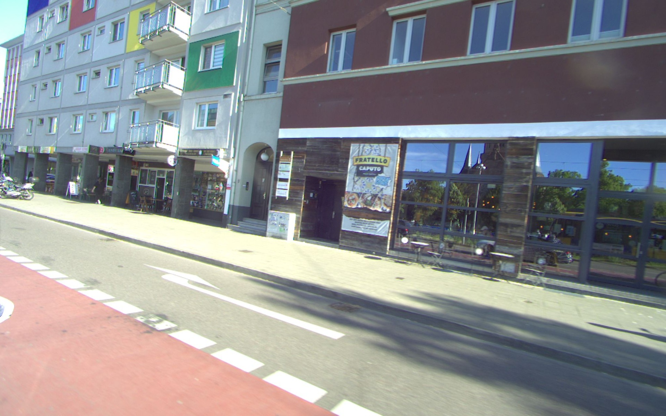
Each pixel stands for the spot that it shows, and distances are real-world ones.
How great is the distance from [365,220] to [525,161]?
5.11 metres

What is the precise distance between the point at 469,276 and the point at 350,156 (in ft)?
18.5

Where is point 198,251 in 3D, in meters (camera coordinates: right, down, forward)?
(-3.65, 0.88, 9.18)

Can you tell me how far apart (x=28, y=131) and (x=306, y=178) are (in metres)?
30.0

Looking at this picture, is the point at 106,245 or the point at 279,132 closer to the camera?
the point at 106,245

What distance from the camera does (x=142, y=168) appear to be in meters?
24.1

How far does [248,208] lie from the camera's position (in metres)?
15.9

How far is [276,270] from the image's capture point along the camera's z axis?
7.83 m

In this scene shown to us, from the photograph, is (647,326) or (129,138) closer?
(647,326)

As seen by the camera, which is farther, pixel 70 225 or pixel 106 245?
pixel 70 225

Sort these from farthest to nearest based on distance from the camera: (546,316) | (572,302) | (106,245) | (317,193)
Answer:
(317,193)
(106,245)
(572,302)
(546,316)

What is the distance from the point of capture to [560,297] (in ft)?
26.6

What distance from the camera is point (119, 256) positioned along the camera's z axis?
800 centimetres

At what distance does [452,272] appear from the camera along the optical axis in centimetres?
998

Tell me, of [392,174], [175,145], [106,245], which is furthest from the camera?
[175,145]

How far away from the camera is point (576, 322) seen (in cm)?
615

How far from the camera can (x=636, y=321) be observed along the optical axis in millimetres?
6699

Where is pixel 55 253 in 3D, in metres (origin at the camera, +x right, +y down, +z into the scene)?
(-6.07, 0.75, 7.46)

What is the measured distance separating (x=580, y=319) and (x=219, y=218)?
17486 millimetres

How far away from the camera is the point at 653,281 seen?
11.1m

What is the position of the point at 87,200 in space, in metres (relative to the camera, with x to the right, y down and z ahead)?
(-16.76, -1.07, 23.26)

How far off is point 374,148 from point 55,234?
1008 centimetres

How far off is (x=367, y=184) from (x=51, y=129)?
2788 centimetres
